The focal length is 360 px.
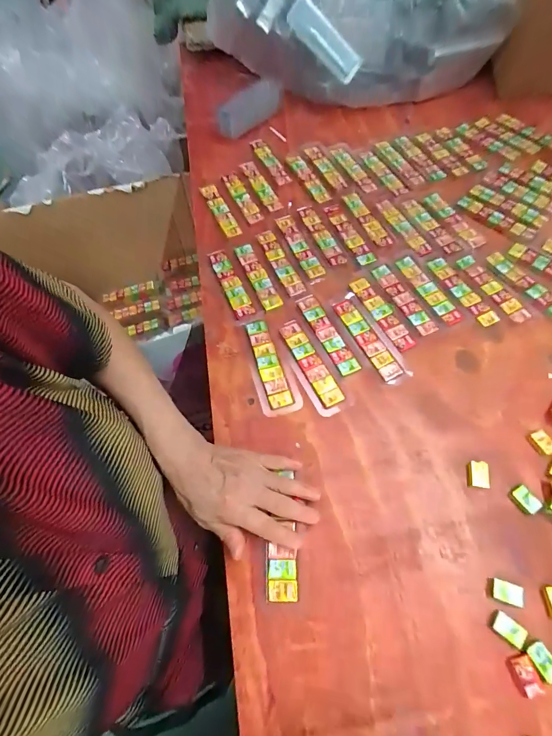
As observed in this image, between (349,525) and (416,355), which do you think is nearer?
(349,525)

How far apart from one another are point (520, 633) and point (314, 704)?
185 mm

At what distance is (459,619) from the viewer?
12.74 inches

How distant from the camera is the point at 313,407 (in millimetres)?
412

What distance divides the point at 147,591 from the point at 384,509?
22.9 cm

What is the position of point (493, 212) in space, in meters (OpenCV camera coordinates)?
(0.328, -0.234, 0.549)

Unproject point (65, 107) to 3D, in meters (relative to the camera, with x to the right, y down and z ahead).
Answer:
(-0.768, -0.949, 1.327)

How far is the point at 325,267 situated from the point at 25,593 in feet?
1.486

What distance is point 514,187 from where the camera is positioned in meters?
0.568

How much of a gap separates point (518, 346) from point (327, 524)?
12.48 inches

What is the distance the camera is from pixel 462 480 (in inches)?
14.83

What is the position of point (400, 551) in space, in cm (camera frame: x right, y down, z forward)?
(12.0, 17.7, 35.1)

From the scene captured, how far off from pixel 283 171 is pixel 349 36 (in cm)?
28.5

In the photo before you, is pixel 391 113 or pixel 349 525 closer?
pixel 349 525

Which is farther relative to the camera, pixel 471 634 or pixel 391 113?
pixel 391 113

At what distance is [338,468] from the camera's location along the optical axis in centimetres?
38.4

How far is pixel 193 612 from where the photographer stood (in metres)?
0.378

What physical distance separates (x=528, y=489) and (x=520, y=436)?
62 millimetres

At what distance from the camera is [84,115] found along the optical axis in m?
1.277

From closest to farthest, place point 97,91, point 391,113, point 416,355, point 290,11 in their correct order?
1. point 416,355
2. point 290,11
3. point 391,113
4. point 97,91

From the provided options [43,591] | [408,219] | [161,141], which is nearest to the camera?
[43,591]

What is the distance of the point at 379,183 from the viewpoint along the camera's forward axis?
58.5 centimetres

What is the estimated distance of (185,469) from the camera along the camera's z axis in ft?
1.148
